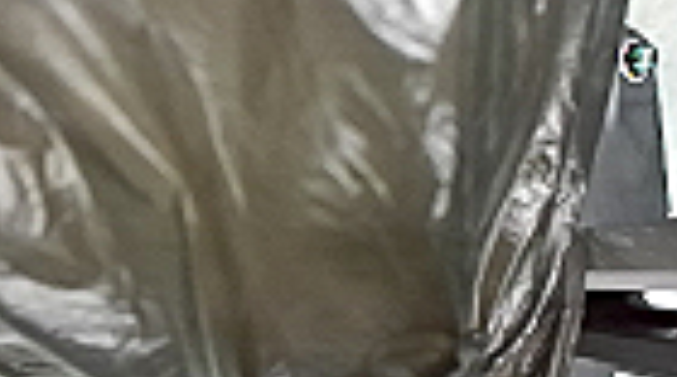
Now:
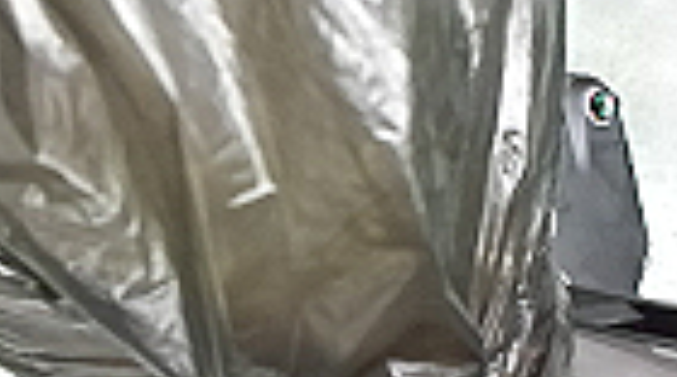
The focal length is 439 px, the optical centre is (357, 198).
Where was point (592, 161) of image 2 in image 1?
[621, 121]
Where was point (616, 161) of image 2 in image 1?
[645, 122]
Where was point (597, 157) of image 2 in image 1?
[626, 117]
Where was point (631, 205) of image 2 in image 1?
[655, 169]
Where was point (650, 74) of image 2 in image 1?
out of view
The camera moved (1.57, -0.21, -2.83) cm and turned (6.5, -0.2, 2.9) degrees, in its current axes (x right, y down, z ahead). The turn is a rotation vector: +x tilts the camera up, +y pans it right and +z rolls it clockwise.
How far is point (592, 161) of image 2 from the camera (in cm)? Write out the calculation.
In image 1: (621, 121)
Lens distortion: small
Without the rotation = (621, 121) rotated by (-6.5, 0.2, -2.9) degrees = (616, 158)
Shift in x = 616 - 592 = 24 px
Pixels from centre = 616 - 357 = 259 px
Depth = (focal length · move right - pixels from centre · move ahead) / shift = (439 · 1.57 - 259 · (-2.83)) / 24 = (689.23 - (-732.97)) / 24 = 1422.2 / 24 = 59.3 cm
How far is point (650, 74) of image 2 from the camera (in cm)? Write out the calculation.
In image 1: out of view, so can't triangulate
Depth ≈ 107.6 cm
